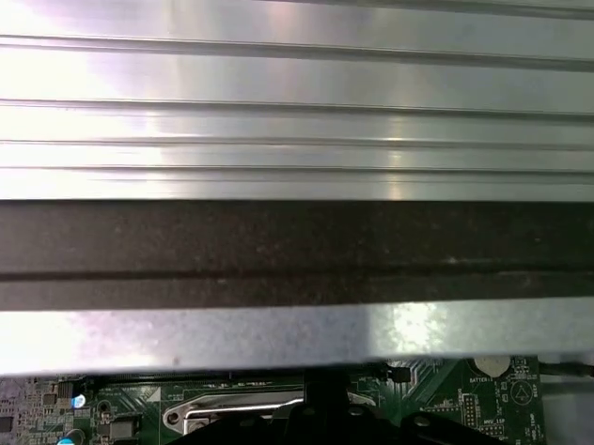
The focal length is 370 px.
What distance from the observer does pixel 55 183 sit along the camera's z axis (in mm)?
206

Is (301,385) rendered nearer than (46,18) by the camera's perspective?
Yes

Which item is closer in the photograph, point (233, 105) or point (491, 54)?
point (233, 105)

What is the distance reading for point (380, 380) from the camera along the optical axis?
18.7cm

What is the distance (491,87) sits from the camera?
0.245 meters

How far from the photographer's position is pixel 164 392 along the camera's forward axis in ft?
0.576

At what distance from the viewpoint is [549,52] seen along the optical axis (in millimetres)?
251

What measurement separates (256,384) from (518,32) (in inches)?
10.89

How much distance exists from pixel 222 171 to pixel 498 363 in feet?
0.600

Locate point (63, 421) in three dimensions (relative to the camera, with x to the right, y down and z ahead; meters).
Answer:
(-0.109, 0.092, 0.169)

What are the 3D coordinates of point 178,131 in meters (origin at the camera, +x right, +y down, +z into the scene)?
(-0.071, -0.054, 0.221)

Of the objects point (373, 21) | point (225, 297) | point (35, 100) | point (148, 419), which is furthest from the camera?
point (373, 21)

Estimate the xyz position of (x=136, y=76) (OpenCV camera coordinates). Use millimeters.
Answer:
(-96, -87, 221)

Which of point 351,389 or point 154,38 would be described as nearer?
point 351,389

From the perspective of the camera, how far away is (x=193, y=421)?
0.564 ft

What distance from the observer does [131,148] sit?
21.6cm

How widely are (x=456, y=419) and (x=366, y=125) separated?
173 mm

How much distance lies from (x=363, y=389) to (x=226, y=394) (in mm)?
68

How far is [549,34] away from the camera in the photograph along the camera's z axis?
252mm

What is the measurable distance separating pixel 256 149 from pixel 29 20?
14.8 centimetres

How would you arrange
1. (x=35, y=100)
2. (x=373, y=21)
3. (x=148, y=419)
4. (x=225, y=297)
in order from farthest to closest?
(x=373, y=21)
(x=35, y=100)
(x=148, y=419)
(x=225, y=297)

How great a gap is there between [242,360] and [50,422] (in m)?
0.185

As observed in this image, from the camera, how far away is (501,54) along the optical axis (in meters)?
0.248
